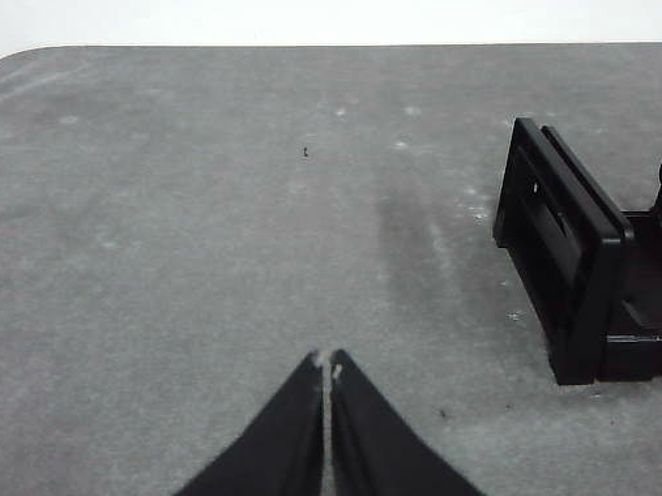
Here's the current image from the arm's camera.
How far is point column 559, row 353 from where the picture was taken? 0.270 m
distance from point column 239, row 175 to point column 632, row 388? 0.288 m
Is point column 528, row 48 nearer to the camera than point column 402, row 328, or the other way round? Point column 402, row 328
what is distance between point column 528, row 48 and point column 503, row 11 0.053 m
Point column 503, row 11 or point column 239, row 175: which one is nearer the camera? Point column 239, row 175
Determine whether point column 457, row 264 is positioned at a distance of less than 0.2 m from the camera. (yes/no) No
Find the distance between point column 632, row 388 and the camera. 0.270 m
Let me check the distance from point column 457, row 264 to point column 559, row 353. 0.090 m
